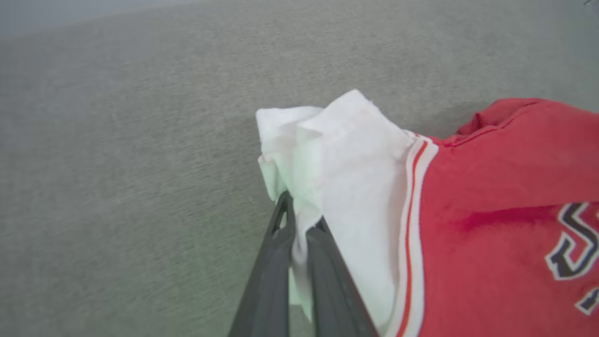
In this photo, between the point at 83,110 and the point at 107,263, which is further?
the point at 83,110

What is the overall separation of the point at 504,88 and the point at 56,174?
1.305 ft

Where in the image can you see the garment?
[492, 196]

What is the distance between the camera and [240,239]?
0.152 metres

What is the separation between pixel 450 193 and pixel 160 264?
19.4 cm

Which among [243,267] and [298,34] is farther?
[298,34]

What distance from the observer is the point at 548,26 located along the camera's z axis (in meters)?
0.299

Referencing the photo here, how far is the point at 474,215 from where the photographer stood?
0.494 ft

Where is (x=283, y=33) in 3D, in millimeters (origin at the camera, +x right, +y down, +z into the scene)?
(-14, -120, 213)

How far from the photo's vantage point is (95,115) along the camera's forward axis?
0.166m

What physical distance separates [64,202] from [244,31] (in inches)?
7.58

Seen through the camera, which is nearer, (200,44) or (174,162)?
(174,162)

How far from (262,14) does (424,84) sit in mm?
168

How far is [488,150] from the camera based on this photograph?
15.4 centimetres

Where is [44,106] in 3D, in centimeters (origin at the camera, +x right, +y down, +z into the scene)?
(-19.4, -4.2, 16.4)

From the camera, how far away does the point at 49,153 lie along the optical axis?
0.503ft

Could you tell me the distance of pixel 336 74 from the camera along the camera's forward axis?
20.3 centimetres

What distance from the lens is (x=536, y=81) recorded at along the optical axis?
24.4cm
